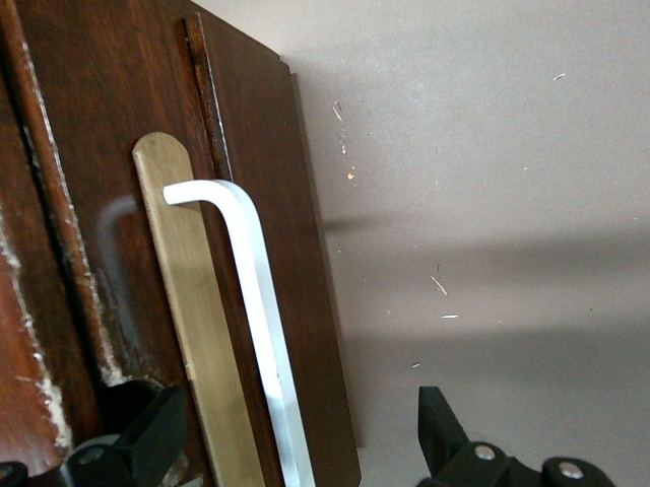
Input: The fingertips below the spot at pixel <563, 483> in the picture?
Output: no
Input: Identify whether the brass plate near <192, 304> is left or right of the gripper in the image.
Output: left
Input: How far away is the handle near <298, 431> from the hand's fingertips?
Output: 14 mm
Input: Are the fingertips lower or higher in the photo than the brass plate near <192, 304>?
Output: lower
